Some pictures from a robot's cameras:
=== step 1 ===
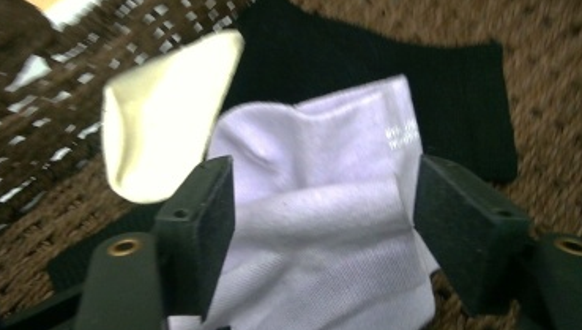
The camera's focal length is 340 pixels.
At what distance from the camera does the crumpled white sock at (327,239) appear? 117 mm
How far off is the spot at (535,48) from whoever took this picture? 180 mm
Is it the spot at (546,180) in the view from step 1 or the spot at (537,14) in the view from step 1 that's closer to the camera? the spot at (546,180) in the view from step 1
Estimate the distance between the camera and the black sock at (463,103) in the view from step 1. 165 mm
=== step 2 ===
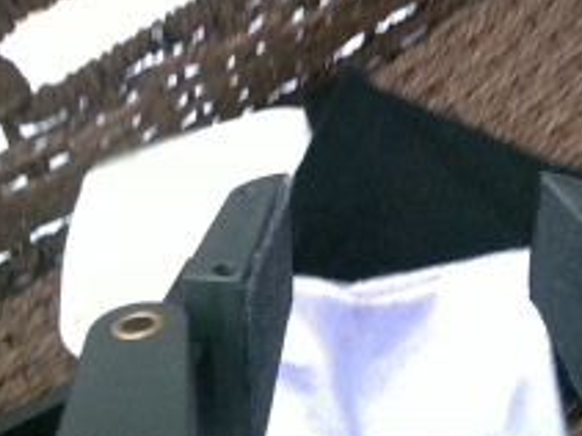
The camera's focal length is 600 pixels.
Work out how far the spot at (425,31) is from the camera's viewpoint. 229 mm
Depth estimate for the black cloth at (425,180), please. 157 mm
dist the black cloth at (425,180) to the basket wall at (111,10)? 100 mm
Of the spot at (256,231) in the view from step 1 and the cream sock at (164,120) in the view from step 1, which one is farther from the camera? the cream sock at (164,120) in the view from step 1
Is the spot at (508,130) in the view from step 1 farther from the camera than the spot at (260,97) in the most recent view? no
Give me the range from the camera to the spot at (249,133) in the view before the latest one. 131 mm
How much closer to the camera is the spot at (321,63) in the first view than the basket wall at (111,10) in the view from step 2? 27 mm
